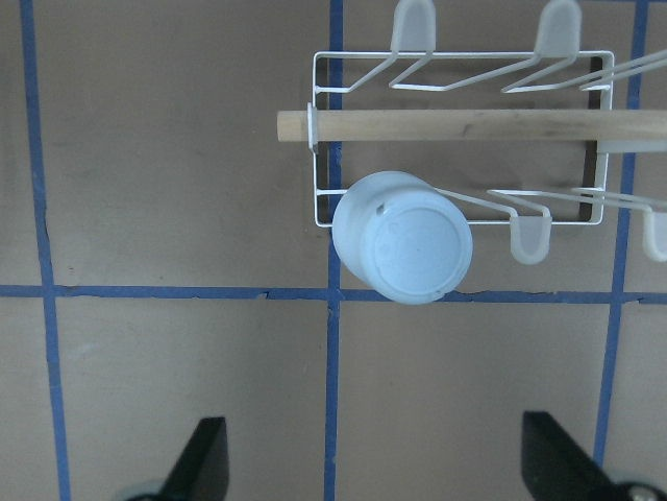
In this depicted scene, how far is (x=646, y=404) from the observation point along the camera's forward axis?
1.390ft

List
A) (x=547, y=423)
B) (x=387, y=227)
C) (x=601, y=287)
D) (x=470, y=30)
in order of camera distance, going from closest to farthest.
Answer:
(x=547, y=423)
(x=387, y=227)
(x=470, y=30)
(x=601, y=287)

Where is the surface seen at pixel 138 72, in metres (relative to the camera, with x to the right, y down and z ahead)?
(-0.153, -0.138, 0.376)

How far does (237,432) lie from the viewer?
42.6 centimetres

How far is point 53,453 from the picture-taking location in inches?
16.83

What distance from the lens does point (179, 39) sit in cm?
37.2

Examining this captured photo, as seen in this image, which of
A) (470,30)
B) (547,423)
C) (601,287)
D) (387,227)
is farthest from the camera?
(601,287)

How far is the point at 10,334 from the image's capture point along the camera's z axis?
41.0 cm

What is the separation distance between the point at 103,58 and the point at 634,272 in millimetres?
462

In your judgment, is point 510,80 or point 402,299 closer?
point 402,299

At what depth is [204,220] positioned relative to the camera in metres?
0.395

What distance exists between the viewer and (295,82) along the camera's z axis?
37.8 cm

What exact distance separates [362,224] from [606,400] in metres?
0.320

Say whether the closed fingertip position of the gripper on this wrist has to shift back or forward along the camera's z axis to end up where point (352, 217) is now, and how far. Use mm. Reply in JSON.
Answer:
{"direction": "forward", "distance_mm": 107}

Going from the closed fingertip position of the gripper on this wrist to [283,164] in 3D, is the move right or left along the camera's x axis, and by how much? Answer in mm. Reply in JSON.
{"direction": "left", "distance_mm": 53}

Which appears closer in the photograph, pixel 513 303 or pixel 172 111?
pixel 172 111

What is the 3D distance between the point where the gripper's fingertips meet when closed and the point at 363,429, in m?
0.284

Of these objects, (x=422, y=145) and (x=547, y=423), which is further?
(x=422, y=145)

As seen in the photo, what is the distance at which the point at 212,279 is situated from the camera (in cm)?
40.3

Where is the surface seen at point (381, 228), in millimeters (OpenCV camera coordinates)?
(23, -11, 237)

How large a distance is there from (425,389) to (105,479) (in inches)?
11.66

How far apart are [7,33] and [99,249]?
0.179m

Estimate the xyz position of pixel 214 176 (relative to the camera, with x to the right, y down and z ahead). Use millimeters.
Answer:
(-98, -59, 390)

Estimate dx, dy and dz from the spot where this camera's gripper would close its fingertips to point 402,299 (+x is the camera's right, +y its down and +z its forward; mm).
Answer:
(22, -33, 83)

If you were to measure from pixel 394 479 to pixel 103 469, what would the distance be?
10.22 inches

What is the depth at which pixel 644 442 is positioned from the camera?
42.9 centimetres

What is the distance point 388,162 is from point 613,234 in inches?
7.70
